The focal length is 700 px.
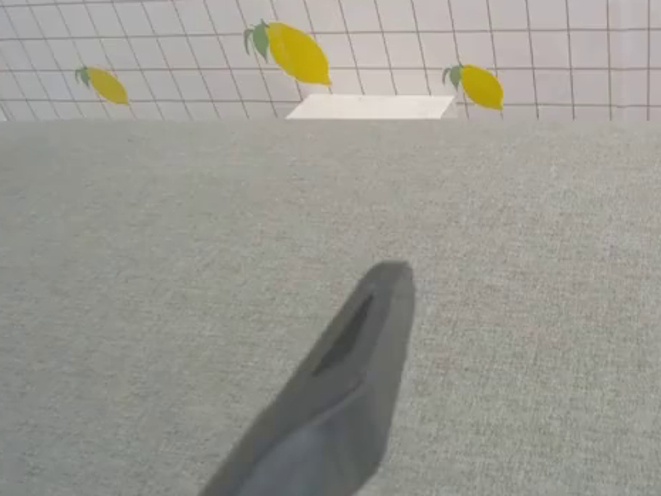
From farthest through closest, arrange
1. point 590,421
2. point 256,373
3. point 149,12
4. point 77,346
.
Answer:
1. point 149,12
2. point 77,346
3. point 256,373
4. point 590,421

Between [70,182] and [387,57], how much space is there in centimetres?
61.6

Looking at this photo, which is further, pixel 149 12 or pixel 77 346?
pixel 149 12

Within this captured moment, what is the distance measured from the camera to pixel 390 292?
0.329 ft

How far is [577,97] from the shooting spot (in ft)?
2.837

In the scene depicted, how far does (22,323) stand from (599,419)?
0.227m

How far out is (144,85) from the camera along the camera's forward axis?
46.02 inches

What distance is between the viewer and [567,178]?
12.29 inches

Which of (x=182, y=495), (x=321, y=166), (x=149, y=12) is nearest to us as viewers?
(x=182, y=495)

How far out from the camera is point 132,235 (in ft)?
1.151

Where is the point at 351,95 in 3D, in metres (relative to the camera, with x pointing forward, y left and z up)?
(1.014, -0.031, 0.215)

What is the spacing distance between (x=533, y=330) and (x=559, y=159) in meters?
0.129

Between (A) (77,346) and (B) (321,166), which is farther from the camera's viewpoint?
(B) (321,166)

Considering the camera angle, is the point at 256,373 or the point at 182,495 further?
the point at 256,373

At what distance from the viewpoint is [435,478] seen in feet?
0.648

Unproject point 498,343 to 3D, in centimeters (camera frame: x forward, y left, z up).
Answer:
(23.0, -5.5, -3.2)

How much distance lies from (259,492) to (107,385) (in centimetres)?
20.6

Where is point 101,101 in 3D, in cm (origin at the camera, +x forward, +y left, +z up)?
(122.7, 34.9, 23.3)

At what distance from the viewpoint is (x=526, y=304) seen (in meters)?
0.242

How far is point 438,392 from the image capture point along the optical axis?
22.1 centimetres

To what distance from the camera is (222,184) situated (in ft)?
1.252

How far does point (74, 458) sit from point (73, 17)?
1.023 m

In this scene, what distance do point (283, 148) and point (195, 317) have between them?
151 mm
